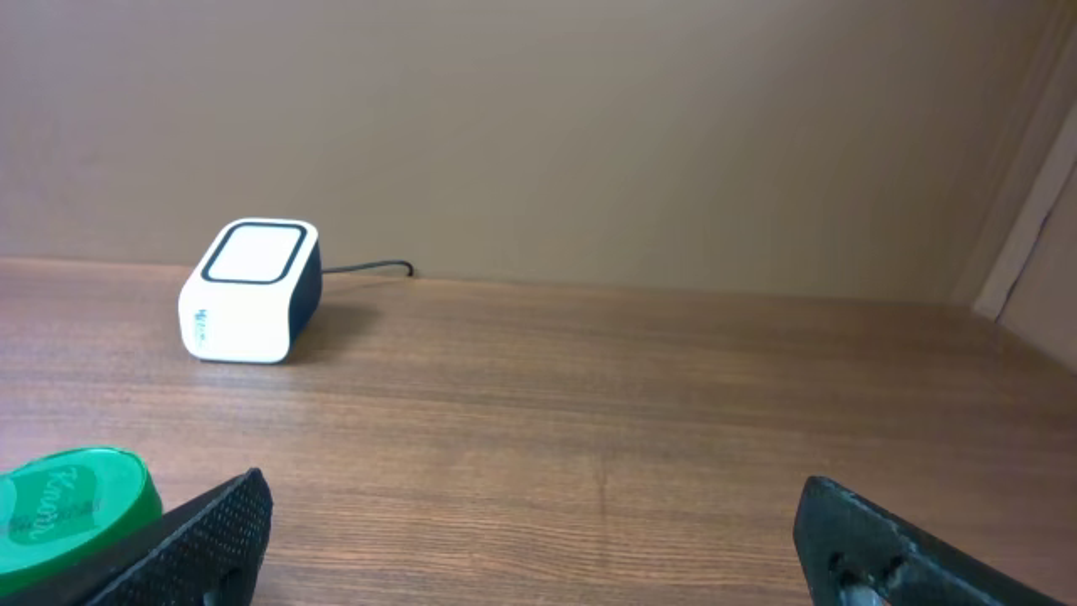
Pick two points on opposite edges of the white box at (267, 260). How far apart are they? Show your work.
Actual size ≈ 11.6 cm
Edges: (241, 219), (308, 322)
Size in the image = √((308 - 241)² + (322 - 219)²) = 123 px
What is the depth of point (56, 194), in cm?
59.1
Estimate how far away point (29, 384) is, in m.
0.41
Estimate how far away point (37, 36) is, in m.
0.52
